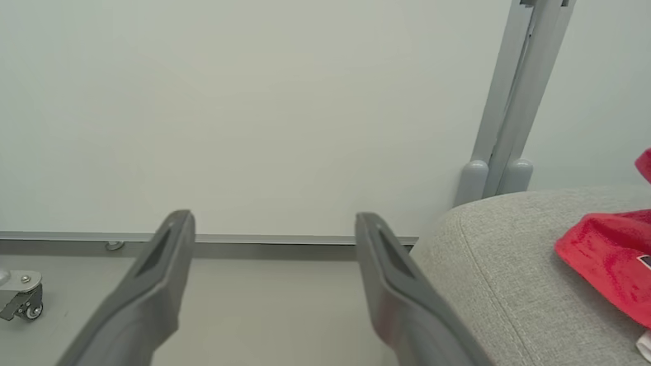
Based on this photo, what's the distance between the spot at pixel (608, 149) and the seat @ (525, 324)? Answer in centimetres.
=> About 53.0 cm.
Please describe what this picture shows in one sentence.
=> The picture shows two grey gripper fingers in front of a plain white panel, with a grey upholstered object and a red item on the right and a small caster wheel on the left.
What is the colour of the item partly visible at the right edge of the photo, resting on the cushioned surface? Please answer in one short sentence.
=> The item is red.
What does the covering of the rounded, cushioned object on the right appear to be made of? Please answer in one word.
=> Fabric
